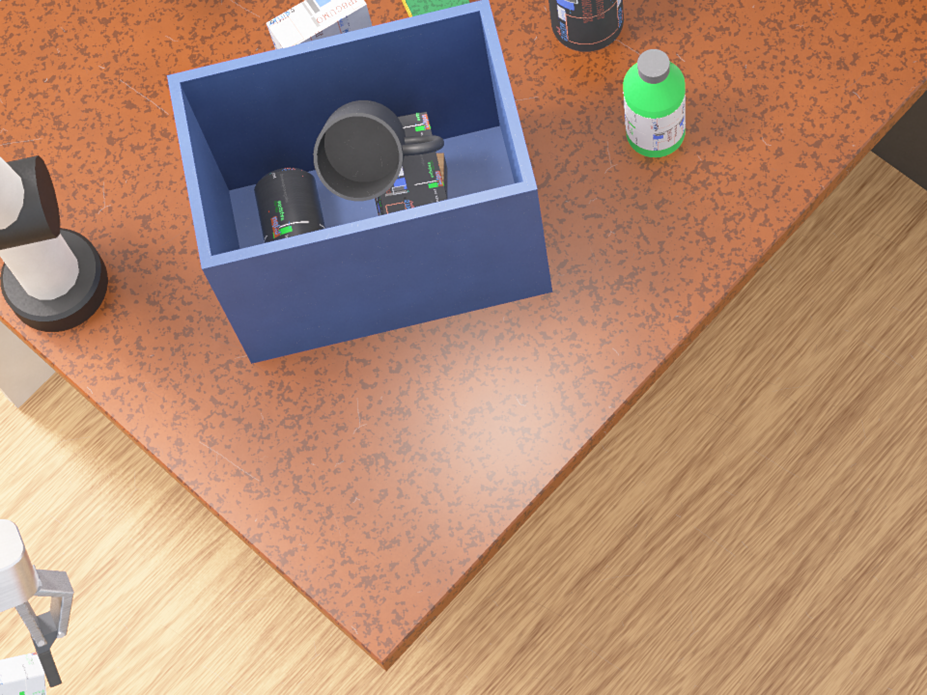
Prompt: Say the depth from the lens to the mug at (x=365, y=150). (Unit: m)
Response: 1.91

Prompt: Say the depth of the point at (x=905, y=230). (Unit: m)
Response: 2.83

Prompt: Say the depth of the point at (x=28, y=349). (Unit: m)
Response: 2.78

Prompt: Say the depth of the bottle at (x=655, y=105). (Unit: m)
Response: 1.94

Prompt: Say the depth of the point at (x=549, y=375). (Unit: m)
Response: 1.95

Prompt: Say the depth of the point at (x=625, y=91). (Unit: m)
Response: 1.95

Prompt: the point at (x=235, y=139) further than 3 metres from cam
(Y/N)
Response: N

